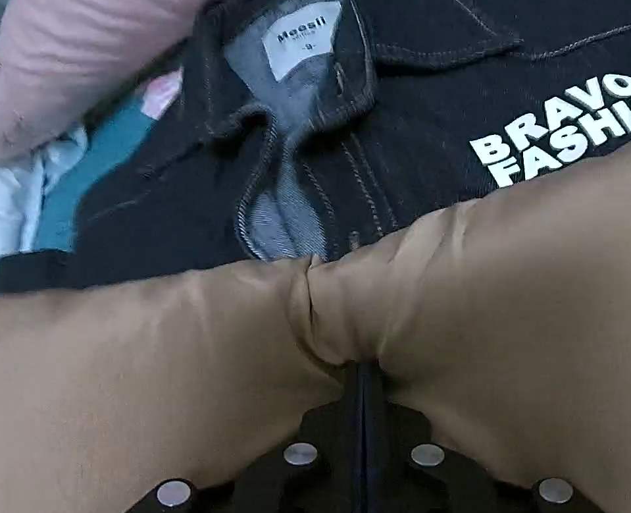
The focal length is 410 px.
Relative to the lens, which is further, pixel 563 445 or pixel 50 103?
pixel 50 103

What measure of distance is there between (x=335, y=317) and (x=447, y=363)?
3.5 cm

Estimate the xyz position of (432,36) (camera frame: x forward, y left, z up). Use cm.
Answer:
(16.5, -5.2, 10.3)

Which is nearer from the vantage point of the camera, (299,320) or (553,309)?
(553,309)

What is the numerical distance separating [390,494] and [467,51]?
0.170m

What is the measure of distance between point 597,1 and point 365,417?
8.13 inches

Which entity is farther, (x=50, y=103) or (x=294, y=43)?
(x=50, y=103)

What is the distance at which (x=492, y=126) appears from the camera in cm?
13.8

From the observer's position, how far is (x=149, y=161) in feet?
0.862

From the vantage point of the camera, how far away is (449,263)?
107mm

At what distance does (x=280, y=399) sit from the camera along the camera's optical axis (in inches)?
4.31

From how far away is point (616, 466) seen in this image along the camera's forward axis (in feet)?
0.210

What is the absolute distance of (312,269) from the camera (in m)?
0.130

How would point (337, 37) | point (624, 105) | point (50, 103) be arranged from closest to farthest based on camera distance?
point (624, 105)
point (337, 37)
point (50, 103)

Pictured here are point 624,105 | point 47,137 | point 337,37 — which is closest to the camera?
point 624,105

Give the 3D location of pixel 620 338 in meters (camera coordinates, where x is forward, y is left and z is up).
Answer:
(0.075, -0.071, -0.019)

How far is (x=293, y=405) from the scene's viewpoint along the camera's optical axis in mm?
109

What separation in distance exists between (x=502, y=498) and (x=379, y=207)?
10.8 cm

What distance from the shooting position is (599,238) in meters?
0.086

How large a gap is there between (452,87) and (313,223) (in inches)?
3.20

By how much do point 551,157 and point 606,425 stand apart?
0.304ft

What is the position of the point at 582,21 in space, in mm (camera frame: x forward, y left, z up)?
(133, -117, 110)

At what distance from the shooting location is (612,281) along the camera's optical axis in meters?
0.081
